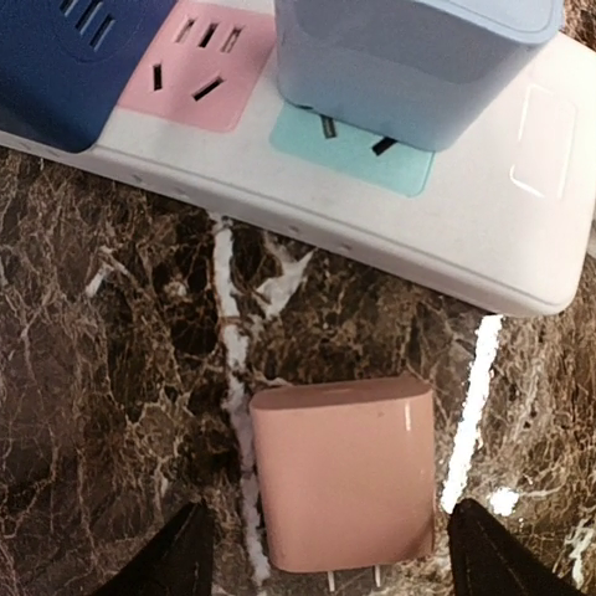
In the horizontal range covered by the blue cube adapter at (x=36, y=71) and the pale blue charger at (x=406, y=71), is the pale blue charger at the right or left end?
Answer:
right
If the pale blue charger were exchanged with the blue cube adapter, would the pale blue charger have to travel leftward in the camera's view?
Answer:
yes
